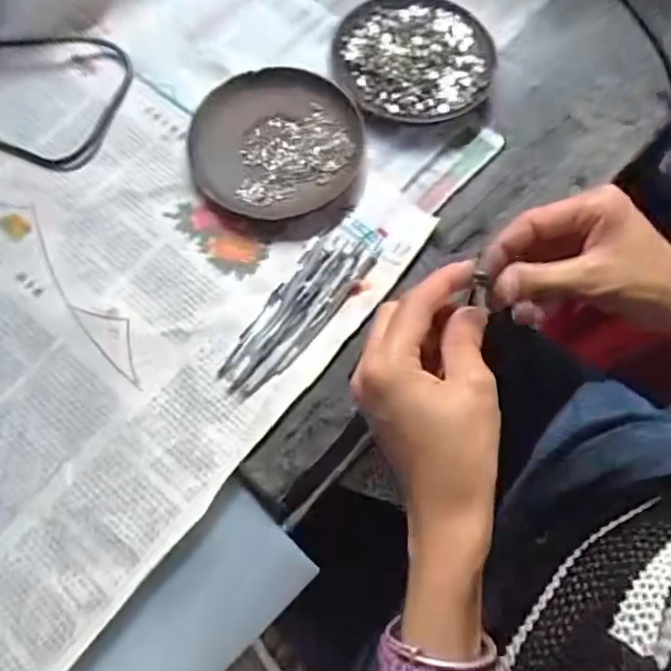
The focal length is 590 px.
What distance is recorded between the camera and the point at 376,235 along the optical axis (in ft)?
1.238

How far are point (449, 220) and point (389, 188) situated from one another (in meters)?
0.044

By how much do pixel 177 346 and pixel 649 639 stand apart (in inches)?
11.78

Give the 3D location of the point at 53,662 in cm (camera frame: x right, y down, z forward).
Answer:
(-14.1, 16.3, 29.4)

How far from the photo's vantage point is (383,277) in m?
0.366

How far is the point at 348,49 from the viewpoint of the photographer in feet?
1.327

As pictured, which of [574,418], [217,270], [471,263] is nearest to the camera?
[471,263]

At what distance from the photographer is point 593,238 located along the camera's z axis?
30.6 cm

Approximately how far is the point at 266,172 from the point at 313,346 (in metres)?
0.122

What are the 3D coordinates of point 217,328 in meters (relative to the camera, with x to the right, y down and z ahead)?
(-0.071, -0.004, 0.354)

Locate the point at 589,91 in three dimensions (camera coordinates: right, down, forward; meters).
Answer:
(0.177, -0.170, 0.412)

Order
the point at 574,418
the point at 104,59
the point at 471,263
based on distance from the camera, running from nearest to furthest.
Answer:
the point at 471,263
the point at 104,59
the point at 574,418

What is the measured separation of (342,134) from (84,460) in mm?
253

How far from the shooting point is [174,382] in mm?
345

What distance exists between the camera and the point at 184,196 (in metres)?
0.380

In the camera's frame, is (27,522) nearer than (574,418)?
Yes

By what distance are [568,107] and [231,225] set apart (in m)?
0.246

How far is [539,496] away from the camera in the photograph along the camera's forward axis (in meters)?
0.426

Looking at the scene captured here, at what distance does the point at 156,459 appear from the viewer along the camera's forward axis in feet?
1.081

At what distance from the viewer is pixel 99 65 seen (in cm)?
41.2

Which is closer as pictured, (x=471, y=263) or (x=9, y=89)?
(x=471, y=263)

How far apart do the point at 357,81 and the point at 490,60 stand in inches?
3.81

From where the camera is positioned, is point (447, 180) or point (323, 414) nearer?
point (323, 414)
